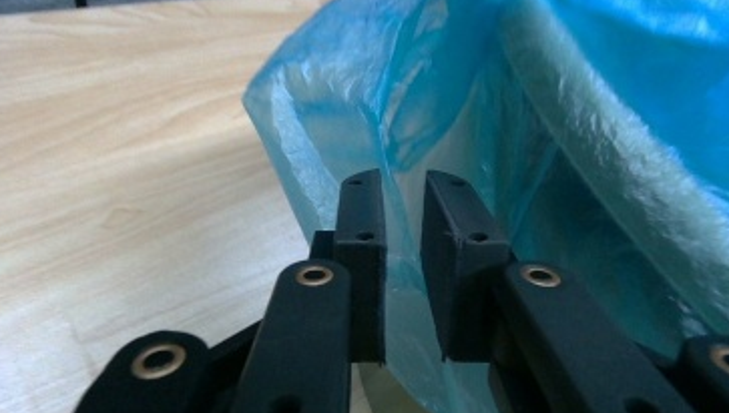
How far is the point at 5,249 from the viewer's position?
0.705 feet

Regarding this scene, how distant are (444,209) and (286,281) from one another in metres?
0.037

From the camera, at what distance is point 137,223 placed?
0.244 metres

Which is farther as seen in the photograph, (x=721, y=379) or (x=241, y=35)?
(x=241, y=35)

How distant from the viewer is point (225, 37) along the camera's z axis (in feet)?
1.183

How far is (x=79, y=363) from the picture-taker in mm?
198

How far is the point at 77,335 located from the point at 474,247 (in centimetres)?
20.6

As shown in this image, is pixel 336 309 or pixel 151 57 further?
pixel 151 57

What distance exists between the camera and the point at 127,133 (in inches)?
10.88

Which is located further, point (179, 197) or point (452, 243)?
point (179, 197)

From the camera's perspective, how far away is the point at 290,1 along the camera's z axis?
42.4cm

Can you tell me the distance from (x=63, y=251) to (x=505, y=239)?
232 millimetres

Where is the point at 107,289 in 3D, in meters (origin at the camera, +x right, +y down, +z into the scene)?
(-0.130, 0.042, 0.219)

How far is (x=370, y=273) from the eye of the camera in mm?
79

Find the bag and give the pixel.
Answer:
(579, 105)

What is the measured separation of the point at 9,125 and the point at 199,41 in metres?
0.149

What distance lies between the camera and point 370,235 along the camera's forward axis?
8.1cm

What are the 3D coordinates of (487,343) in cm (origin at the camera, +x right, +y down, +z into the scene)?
(2.3, 2.6, 8.2)
